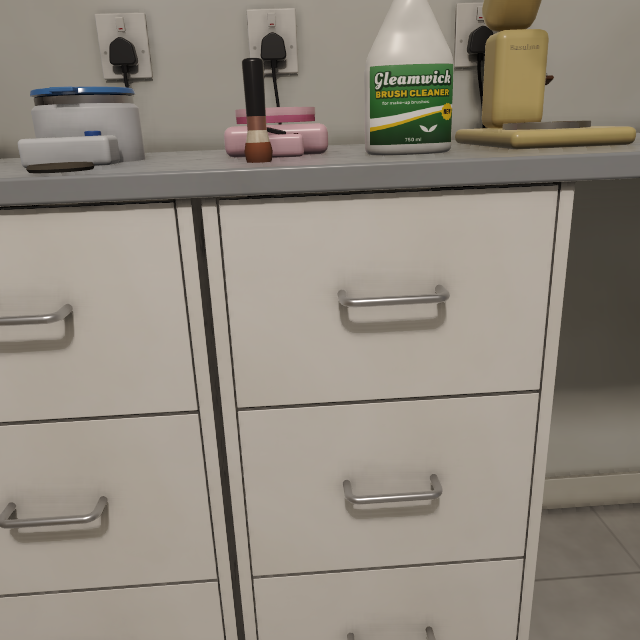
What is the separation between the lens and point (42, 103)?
0.749 metres

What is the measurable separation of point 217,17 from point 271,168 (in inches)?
22.96

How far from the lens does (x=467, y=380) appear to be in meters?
0.691

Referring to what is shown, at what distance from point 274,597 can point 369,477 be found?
0.219m

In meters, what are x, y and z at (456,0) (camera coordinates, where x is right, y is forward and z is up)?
(0.242, 1.030, 0.567)

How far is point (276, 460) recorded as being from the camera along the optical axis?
710 millimetres

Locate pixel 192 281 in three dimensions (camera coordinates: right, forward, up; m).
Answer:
(-0.139, 0.632, 0.042)

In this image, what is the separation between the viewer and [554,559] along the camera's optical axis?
4.020ft

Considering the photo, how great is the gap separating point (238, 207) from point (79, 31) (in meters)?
0.646

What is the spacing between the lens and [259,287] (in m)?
0.639

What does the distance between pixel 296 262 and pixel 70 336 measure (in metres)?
0.264

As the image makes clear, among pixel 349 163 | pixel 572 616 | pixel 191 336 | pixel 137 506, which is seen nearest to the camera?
pixel 349 163

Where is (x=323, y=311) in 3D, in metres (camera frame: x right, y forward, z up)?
(0.004, 0.652, 0.010)

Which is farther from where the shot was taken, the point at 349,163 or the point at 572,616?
the point at 572,616

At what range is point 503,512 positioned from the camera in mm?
755

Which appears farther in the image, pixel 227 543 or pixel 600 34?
pixel 600 34

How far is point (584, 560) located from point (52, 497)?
1060mm

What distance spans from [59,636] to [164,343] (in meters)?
0.450

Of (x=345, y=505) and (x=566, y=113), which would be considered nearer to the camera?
(x=345, y=505)

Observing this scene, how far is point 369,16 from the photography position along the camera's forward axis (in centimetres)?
102.9

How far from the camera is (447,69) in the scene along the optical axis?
0.670 metres

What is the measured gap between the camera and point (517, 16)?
2.879 ft

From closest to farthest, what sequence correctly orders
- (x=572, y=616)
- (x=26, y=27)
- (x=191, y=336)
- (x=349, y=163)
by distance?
1. (x=349, y=163)
2. (x=191, y=336)
3. (x=26, y=27)
4. (x=572, y=616)
